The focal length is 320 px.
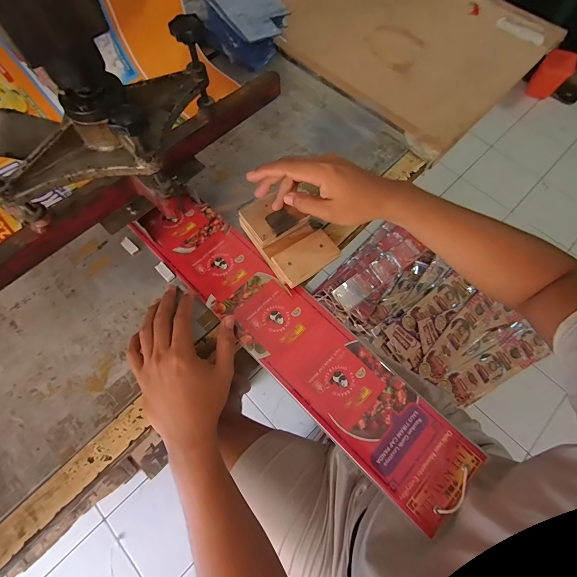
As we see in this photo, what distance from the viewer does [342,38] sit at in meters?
0.62

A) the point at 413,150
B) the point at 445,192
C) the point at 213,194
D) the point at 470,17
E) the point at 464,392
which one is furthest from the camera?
the point at 445,192

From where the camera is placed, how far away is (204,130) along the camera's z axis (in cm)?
42.5

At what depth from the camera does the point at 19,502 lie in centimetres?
32.7

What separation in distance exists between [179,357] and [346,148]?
40.9 cm

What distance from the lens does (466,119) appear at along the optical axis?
53.0 cm

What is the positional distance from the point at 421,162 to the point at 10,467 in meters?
0.67

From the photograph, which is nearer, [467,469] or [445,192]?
[467,469]

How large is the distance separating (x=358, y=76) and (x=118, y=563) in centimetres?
153.9

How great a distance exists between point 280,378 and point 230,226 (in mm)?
221

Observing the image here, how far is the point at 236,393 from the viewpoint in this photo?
3.198ft

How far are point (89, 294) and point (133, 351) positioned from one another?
11.5cm

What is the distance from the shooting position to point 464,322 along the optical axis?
120.9cm

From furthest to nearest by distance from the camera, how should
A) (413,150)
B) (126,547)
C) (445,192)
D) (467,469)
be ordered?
(445,192) → (126,547) → (413,150) → (467,469)

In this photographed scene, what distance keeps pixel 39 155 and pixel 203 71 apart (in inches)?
7.79

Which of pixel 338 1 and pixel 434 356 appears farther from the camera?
pixel 434 356

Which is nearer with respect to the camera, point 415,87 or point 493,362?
point 415,87

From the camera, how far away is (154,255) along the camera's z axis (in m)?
0.43

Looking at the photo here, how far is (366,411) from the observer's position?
0.36 m

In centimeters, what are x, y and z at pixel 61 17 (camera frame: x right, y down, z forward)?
(-16.8, -20.0, 23.3)

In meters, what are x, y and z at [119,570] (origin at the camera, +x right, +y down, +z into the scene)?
(-0.555, 0.924, 1.033)

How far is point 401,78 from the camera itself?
1.898 feet

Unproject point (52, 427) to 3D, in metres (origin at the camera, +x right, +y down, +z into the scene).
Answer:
(-0.262, 0.155, 0.350)
